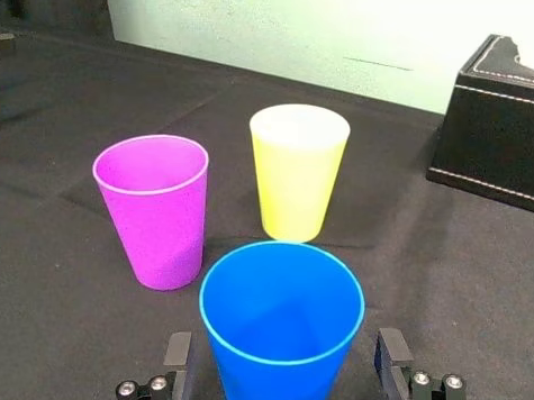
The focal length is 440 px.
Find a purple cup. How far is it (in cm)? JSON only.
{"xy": [152, 178], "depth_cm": 28.3}
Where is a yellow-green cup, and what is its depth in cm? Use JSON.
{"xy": [296, 206], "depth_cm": 29.2}
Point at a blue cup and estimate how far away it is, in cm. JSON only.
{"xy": [281, 302], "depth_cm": 21.3}
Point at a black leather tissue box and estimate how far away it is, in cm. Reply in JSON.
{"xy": [526, 138], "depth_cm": 32.5}
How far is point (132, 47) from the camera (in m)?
0.659
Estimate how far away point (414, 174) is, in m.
0.396
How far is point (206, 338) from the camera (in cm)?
25.4
